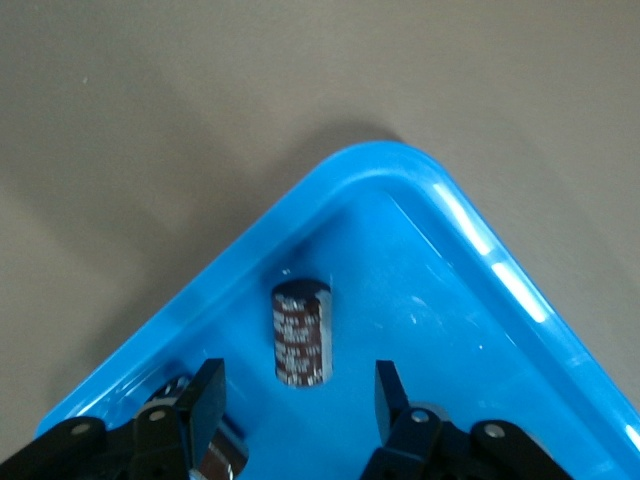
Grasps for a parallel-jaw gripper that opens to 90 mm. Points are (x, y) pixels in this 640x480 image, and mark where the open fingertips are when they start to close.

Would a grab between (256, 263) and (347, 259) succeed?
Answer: No

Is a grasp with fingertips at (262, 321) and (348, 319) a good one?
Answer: Yes

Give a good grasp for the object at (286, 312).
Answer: [[256, 320], [352, 320]]

